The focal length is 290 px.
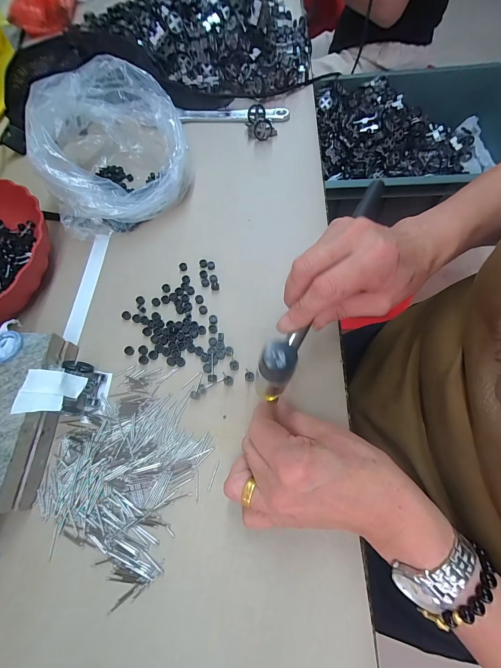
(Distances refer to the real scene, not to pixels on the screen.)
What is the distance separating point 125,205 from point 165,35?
1.246ft

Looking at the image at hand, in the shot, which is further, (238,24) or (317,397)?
(238,24)

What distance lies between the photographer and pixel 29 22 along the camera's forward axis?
630 millimetres

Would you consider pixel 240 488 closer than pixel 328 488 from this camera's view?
No

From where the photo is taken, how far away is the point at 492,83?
0.621m

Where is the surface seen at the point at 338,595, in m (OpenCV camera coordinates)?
(0.064, 0.188, 0.208)

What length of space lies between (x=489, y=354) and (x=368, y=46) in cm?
87.6

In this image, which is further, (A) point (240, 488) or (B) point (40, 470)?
(B) point (40, 470)

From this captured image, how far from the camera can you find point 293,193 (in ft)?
1.293

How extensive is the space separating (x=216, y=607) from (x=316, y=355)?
0.214 meters

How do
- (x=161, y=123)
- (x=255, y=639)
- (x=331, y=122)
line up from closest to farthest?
(x=255, y=639)
(x=161, y=123)
(x=331, y=122)

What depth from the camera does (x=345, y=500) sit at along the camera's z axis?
185 mm

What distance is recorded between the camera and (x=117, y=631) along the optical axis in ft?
0.676

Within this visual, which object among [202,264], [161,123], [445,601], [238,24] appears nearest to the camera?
[445,601]

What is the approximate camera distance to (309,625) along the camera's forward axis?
0.668ft

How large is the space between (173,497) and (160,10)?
716 millimetres

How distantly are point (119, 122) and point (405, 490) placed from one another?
1.738 ft

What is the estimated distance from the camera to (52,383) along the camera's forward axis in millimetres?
256

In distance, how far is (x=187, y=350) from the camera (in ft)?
0.972

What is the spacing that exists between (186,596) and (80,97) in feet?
1.835

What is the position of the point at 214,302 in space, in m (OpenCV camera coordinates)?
(-0.040, -0.035, 0.319)

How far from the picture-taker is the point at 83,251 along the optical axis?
0.359 m

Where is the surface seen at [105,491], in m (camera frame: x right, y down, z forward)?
(-0.122, 0.132, 0.243)
